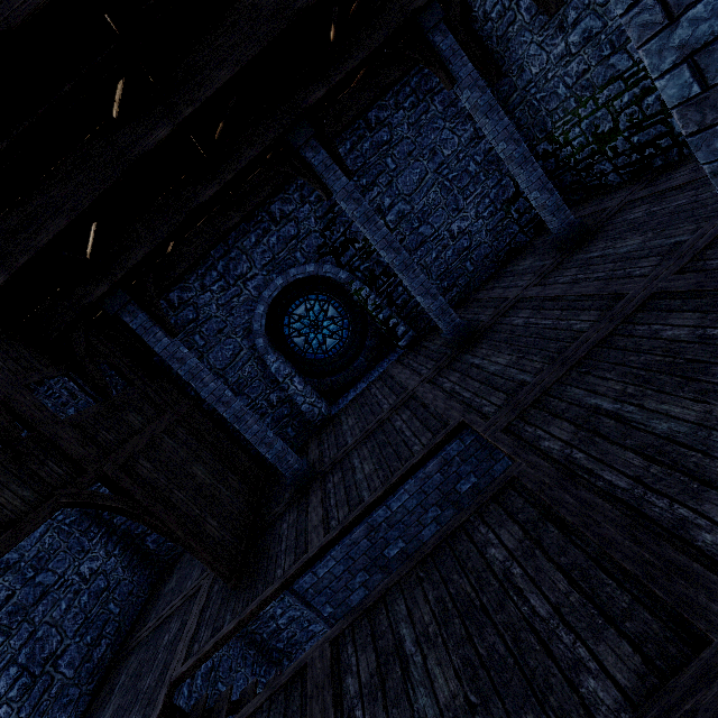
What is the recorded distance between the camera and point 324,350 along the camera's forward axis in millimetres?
11336

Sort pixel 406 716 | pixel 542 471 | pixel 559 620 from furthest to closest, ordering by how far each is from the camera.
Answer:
pixel 542 471
pixel 406 716
pixel 559 620

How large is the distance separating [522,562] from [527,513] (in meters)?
0.49

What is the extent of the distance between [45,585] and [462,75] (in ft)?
44.9

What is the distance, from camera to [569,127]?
29.1ft

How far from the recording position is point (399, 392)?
8.25 metres

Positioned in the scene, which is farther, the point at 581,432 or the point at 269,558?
the point at 269,558

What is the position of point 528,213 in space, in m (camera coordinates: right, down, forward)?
(4.93, -4.21, 10.41)

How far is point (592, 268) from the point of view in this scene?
6.37 metres

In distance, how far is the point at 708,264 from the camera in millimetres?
4367

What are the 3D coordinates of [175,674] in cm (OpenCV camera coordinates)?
(-283, 487, 554)

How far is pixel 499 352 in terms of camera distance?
6.37 metres

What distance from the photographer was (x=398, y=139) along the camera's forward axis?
9.64 metres

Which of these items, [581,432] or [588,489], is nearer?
[588,489]

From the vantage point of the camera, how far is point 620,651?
221cm

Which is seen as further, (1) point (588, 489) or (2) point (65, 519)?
(2) point (65, 519)

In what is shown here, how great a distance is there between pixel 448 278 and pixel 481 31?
19.7 ft

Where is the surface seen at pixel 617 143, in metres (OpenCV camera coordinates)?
(5.91, -4.93, 8.20)

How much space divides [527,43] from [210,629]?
44.2 ft

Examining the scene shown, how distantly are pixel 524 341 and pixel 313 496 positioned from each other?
16.0 feet

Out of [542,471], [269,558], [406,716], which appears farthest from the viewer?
[269,558]

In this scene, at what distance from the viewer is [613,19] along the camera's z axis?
6.64 meters

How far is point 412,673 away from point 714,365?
150 inches
